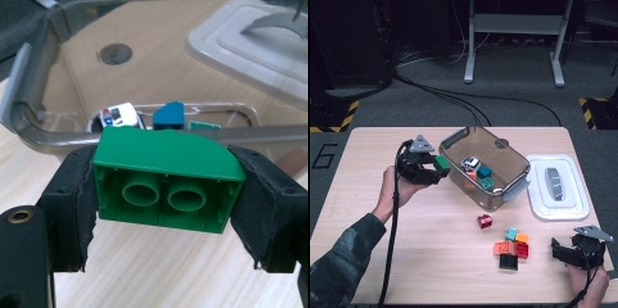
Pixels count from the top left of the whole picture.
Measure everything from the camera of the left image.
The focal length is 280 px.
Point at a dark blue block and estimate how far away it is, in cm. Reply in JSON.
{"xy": [168, 115], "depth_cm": 28.6}
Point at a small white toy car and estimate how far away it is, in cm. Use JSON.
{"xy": [121, 115], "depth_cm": 28.1}
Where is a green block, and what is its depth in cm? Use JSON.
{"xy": [168, 180], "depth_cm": 9.5}
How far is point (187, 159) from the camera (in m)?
0.093
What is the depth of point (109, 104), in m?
0.348
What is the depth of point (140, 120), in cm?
29.9
